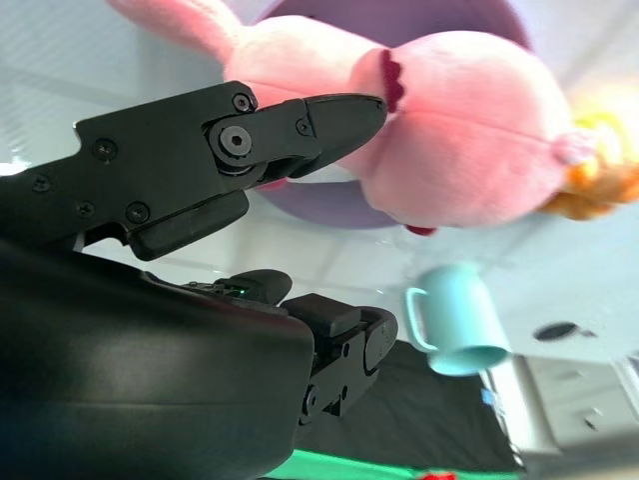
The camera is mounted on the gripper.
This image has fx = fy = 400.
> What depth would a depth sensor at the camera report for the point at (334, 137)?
10.5 centimeters.
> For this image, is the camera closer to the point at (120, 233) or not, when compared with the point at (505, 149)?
Yes.
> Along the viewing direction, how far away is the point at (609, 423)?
157.1 centimeters.
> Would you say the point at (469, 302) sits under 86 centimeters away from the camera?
Yes.
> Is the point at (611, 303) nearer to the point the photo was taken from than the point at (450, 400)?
Yes.
